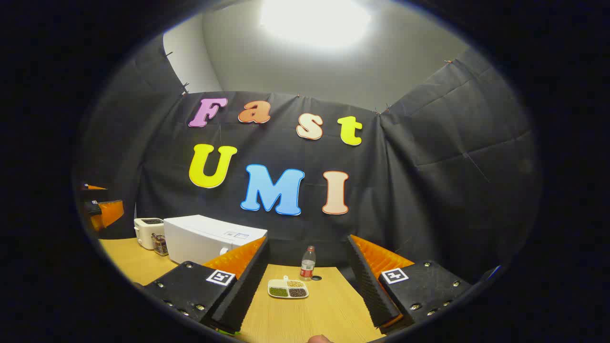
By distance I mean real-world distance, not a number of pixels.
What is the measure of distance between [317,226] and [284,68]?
2.419m

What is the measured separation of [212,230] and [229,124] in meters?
0.770

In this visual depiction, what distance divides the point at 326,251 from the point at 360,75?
244.8 centimetres

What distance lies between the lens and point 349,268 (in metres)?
0.760

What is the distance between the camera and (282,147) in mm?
924

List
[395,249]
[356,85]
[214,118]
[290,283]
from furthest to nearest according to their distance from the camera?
[356,85] > [214,118] > [395,249] > [290,283]

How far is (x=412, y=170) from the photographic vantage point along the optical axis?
2.402ft

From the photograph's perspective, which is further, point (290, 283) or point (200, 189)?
point (200, 189)

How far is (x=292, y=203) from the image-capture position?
84.6 centimetres

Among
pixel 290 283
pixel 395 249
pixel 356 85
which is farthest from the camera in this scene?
pixel 356 85

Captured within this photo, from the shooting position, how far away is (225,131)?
2.884ft

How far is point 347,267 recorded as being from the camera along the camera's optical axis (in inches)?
29.97

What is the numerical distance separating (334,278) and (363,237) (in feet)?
1.167

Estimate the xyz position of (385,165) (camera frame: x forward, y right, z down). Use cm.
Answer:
(95.3, 54.2, -7.7)

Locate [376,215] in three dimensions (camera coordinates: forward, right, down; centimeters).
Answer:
(86.1, 44.2, 28.6)

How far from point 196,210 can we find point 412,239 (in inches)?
48.80

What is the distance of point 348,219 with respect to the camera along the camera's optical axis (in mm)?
862

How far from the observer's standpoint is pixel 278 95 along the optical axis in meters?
1.048

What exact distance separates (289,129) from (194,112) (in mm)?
790

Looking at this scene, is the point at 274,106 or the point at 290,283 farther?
the point at 274,106

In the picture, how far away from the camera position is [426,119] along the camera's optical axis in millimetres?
625

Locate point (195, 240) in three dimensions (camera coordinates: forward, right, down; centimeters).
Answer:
(38.9, -39.4, 26.2)
